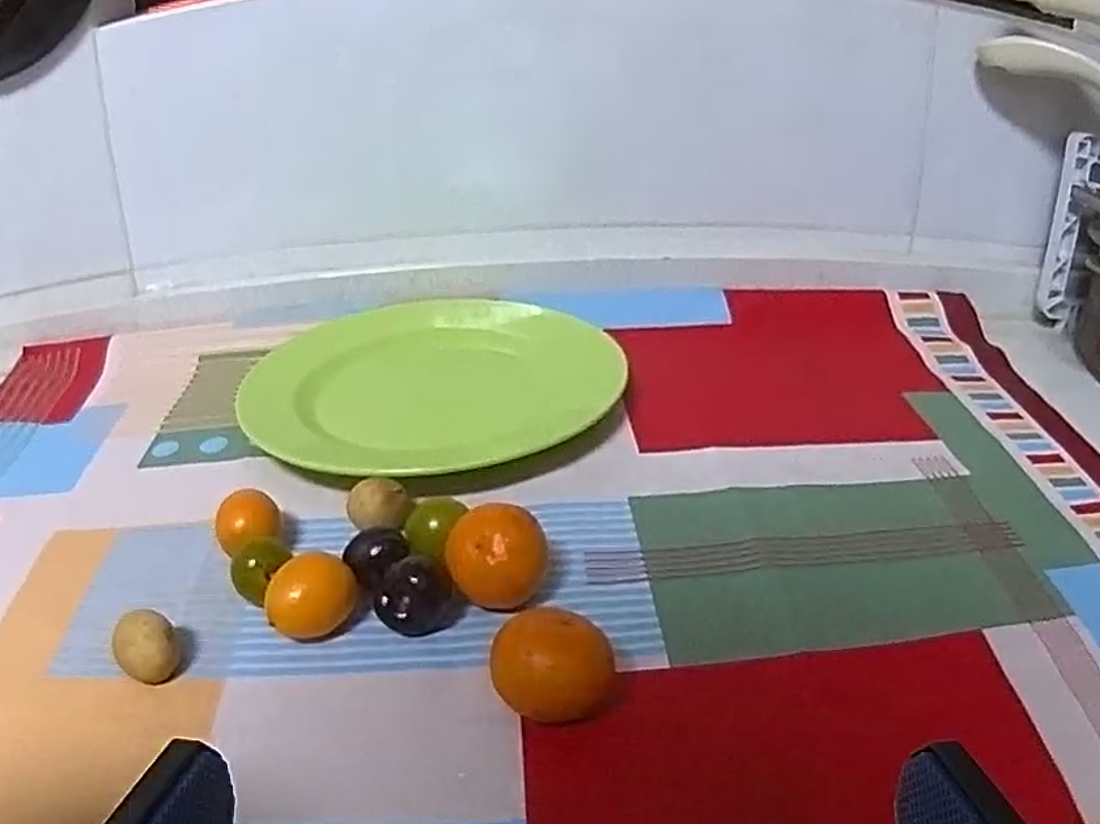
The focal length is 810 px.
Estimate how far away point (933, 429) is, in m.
0.43
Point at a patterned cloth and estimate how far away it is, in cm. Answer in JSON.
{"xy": [764, 784], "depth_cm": 24.4}
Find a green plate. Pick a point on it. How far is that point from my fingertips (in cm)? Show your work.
Where the fingertips would meet: pixel (571, 727), depth ≈ 12.9 cm
Green plate: pixel (428, 385), depth ≈ 45.7 cm
Forward = object depth - fingertip depth = 45.7 - 12.9 = 32.8 cm
Right of the fingertips ≈ -8.0 cm
Down from the fingertips ≈ -10.6 cm
Straight-line distance = √(forward² + right² + down²) = √(32.8² + (-8.0)² + (-10.6)²) = 35.4 cm
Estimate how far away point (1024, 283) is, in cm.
56.2
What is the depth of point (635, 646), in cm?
29.7
